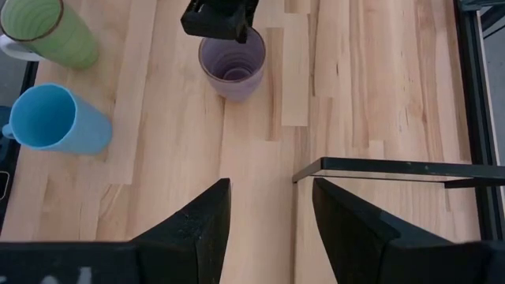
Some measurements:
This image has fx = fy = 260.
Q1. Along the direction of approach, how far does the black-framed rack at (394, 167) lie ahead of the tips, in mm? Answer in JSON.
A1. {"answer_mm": 99}

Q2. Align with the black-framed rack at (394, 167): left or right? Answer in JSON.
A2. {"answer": "right"}

